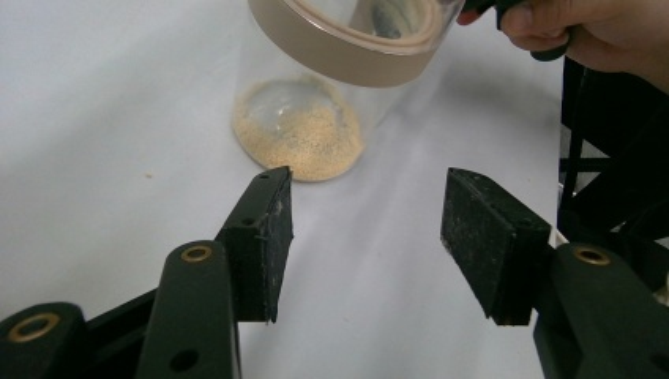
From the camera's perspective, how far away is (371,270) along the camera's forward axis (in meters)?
0.18

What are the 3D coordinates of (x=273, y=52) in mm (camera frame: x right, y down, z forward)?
(-23, -52, 131)

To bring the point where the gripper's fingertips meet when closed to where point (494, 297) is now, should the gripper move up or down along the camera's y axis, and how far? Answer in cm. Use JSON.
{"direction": "down", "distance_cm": 2.2}

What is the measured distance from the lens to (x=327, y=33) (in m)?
0.12

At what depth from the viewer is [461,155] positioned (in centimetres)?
24.6

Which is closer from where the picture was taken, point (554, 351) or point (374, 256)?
point (554, 351)

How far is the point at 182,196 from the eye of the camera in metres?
0.17

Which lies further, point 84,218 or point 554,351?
point 84,218

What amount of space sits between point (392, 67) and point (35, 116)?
0.16 metres

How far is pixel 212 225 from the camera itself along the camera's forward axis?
16.3 centimetres

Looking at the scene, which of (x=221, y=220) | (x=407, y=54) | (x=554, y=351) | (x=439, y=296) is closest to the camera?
(x=554, y=351)

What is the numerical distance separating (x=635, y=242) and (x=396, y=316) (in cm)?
30.5

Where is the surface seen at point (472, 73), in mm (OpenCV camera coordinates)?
(121, -102, 300)

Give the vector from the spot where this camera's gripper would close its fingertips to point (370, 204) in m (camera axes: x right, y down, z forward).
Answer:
(0.011, 0.007, 0.088)

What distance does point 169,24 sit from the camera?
0.694ft

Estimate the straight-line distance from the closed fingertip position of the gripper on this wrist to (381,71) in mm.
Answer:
54

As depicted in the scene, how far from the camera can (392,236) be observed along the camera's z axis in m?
0.20

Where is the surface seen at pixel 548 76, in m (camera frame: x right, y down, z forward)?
(0.215, -0.114, 0.342)

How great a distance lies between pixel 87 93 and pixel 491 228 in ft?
0.64

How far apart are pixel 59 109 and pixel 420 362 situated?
0.701 ft

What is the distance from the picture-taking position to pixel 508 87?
0.31 meters

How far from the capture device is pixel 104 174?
15.7cm

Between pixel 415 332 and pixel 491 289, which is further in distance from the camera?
pixel 415 332

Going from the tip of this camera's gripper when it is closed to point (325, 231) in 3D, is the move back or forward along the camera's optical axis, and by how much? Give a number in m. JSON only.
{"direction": "forward", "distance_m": 0.070}

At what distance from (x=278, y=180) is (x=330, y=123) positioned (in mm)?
72

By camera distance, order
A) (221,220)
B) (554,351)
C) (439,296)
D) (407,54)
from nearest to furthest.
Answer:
(554,351) < (407,54) < (221,220) < (439,296)
